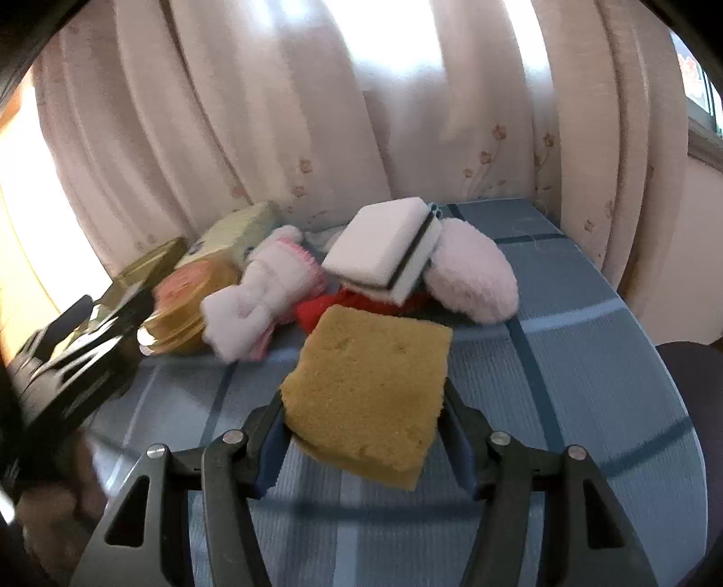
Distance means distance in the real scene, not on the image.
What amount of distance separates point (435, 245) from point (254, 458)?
0.150 meters

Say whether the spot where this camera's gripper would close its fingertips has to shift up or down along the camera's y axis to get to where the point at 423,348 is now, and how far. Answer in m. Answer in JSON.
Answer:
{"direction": "up", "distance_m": 0.022}

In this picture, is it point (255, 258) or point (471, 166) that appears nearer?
point (255, 258)

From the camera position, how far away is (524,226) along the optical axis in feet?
0.829

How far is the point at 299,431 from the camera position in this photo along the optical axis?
0.288 feet

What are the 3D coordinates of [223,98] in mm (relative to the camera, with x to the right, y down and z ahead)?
(-170, -255, 228)

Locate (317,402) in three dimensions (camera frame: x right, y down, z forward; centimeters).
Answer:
(-1.6, 3.2, 9.3)

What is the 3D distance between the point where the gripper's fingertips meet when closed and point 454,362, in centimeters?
6.3

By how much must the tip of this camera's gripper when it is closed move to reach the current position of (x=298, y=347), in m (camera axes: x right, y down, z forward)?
(-0.050, -0.009, 0.073)

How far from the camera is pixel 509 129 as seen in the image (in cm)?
23.3

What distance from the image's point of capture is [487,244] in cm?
17.8

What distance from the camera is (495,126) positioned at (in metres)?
0.234

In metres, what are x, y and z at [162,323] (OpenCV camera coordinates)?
(-0.171, 0.011, 0.189)

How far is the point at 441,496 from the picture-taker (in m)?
0.108

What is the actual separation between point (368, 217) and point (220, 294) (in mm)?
122

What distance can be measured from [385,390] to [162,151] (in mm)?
412

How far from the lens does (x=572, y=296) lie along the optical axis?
172 mm

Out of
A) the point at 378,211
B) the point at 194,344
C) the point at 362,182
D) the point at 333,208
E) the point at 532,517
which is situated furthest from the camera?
the point at 333,208

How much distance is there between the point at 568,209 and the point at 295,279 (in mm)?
265

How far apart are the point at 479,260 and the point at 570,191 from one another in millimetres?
154

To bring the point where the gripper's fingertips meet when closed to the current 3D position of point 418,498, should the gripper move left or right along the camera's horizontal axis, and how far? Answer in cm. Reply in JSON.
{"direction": "right", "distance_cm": 2.5}

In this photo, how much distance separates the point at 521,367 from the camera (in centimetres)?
14.7

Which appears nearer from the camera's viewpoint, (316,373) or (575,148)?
(316,373)

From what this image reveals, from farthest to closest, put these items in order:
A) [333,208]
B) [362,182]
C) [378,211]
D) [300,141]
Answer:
1. [333,208]
2. [362,182]
3. [300,141]
4. [378,211]

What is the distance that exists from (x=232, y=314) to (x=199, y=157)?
265 mm

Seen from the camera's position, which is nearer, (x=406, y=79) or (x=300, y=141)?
(x=406, y=79)

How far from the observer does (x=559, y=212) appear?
299mm
